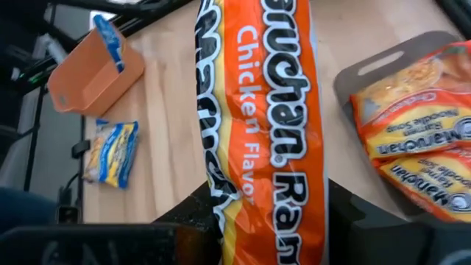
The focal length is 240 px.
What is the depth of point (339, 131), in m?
0.355
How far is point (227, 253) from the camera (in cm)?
6.2
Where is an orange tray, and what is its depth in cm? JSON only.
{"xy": [87, 85], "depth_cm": 59.6}
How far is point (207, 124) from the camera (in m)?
0.063
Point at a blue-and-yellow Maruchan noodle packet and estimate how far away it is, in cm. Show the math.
Location: (115, 140)
Edge pixels: (105, 181), (118, 123)
Apparent size = √((118 − 105)² + (181 − 123)²) = 59 px
Physical size ≈ 12.0 cm
Depth = focal length × physical size / apparent size = 240 × 12.0 / 59 = 48.8 cm
